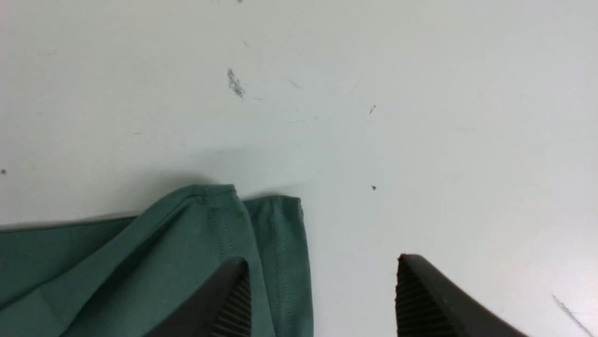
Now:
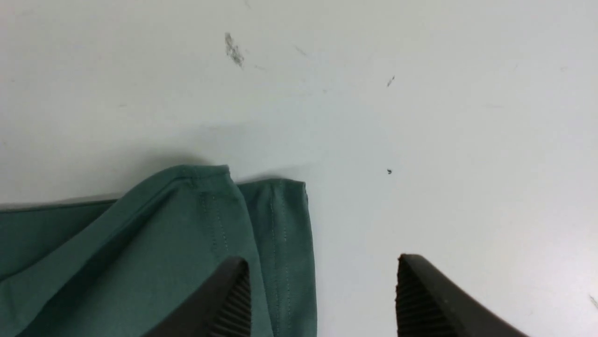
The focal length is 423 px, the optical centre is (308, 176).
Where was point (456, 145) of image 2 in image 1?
[431, 163]
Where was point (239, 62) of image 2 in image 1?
[240, 94]
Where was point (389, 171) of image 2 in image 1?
[374, 187]
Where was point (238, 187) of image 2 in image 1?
[243, 203]
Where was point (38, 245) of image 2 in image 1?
[65, 259]
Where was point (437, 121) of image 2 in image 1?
[414, 143]
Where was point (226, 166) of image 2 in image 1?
[232, 185]
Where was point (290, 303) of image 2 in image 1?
[289, 304]
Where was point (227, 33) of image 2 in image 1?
[229, 69]
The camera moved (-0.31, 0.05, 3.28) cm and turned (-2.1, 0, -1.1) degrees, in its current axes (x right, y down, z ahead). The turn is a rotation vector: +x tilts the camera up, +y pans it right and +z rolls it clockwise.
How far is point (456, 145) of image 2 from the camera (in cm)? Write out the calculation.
Match in image 1: (431, 163)
Lens distortion: small
With the camera's turn undone = (431, 163) rotated by (2.1, 0, 1.1) degrees = (432, 150)
Shift in x = 432 - 456 = -24 px
Pixels from centre = 432 - 308 = 124 px
Depth = (focal length * move right - pixels from centre * move ahead) / shift = (423 * (-0.31) - 124 * 3.28) / (-24) = (-131.13 - 406.72) / (-24) = -537.85 / (-24) = 22.4 cm
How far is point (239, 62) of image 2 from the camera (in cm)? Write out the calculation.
Match in image 1: (240, 94)
Lens distortion: small
With the camera's turn undone = (240, 94) rotated by (2.1, 0, 1.1) degrees = (241, 76)
Shift in y = 76 - 62 = 14 px
Pixels from centre = 76 - 176 = -100 px
Depth = (focal length * move down - pixels from centre * move ahead) / shift = (423 * 0.05 - (-100) * 3.28) / 14 = (21.15 - (-328)) / 14 = 349.15 / 14 = 24.9 cm
